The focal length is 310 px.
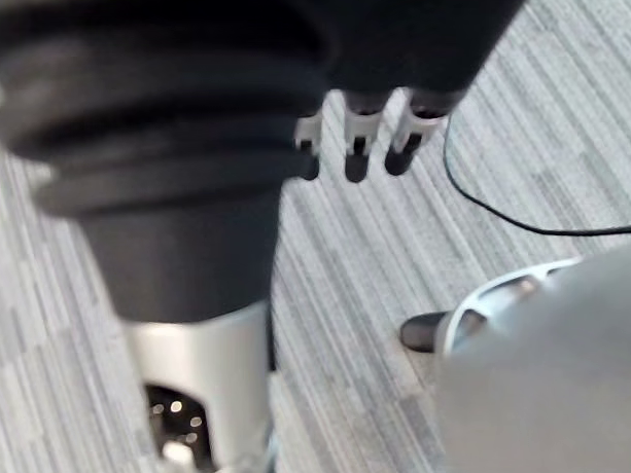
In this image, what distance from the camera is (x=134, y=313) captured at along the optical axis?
137mm

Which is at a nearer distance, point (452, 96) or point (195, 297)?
point (452, 96)

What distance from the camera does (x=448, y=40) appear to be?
0.206ft

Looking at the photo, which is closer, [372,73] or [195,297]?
[372,73]

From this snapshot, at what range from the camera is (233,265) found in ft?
0.418

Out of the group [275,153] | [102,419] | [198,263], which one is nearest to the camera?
[275,153]

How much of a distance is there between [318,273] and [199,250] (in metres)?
0.559

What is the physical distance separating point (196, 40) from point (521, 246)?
2.103 ft

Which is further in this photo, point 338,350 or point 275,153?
point 338,350

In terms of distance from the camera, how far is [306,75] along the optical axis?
64 millimetres

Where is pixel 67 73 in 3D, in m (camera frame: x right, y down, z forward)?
(-0.070, -0.046, 0.087)

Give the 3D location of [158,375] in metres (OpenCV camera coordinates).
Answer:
(-0.071, 0.063, 0.135)

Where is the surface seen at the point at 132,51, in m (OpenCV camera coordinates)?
(-0.051, -0.052, 0.087)

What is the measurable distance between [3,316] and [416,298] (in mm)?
1260

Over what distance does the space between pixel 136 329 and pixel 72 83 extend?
101mm

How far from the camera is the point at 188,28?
0.285ft

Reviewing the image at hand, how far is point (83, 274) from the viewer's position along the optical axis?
33.87 inches

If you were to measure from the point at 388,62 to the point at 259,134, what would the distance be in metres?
0.032

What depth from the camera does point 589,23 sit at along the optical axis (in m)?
0.582

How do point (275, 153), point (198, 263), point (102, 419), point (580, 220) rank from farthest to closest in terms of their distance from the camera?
point (102, 419) > point (580, 220) > point (198, 263) > point (275, 153)

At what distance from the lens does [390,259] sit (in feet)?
2.082

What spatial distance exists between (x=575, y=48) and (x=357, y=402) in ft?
2.569

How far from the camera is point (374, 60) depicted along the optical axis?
70 millimetres
